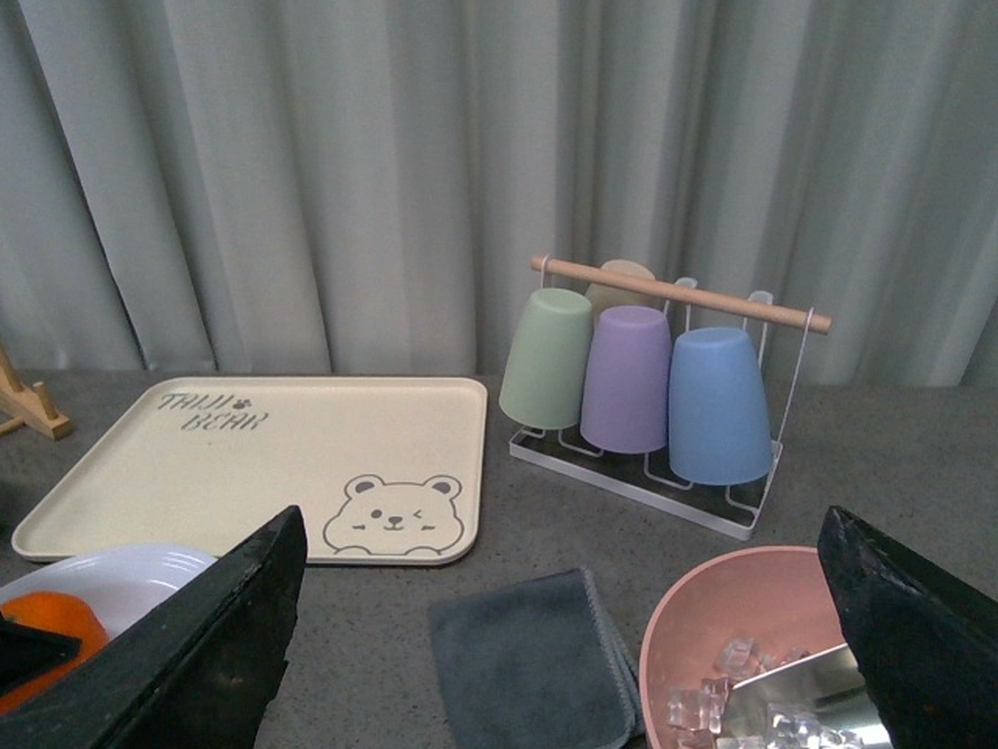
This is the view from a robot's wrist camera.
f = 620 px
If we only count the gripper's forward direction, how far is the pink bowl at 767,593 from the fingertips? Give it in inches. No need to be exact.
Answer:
~7 inches
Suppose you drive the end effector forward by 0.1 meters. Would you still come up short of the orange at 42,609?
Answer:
yes
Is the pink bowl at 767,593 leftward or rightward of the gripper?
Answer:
right
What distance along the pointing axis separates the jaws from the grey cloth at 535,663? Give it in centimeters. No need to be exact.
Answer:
~18 centimeters
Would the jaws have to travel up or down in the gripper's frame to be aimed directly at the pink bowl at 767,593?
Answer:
down
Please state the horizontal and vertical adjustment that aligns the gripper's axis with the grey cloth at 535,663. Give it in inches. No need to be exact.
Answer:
1 inch to the right, then 11 inches down
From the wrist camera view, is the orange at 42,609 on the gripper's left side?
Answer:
yes
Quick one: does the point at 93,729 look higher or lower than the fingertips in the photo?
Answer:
lower
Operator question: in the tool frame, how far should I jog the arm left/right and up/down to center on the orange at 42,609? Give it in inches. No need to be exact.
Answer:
11 inches left, then 9 inches down
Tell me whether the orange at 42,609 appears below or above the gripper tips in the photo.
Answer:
below
